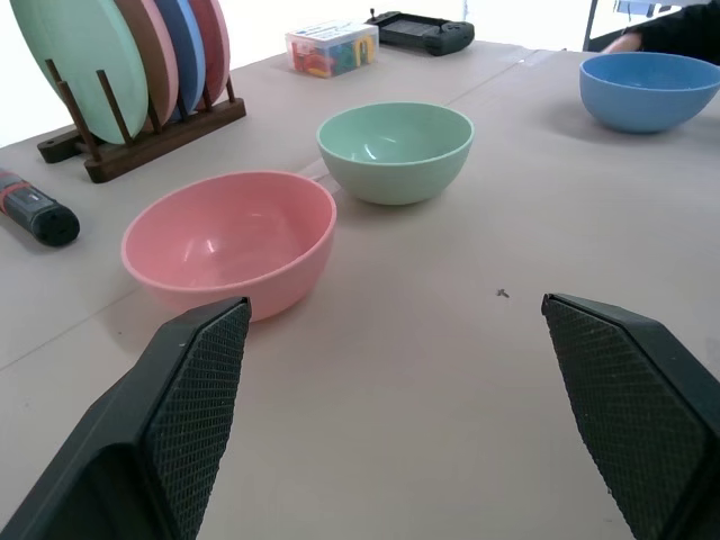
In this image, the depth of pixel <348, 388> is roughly 24 centimetres.
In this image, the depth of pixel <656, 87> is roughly 49 centimetres.
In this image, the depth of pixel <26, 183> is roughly 40 centimetres.
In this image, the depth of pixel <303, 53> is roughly 68 centimetres.
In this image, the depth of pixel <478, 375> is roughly 24 centimetres.
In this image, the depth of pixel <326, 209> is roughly 29 centimetres.
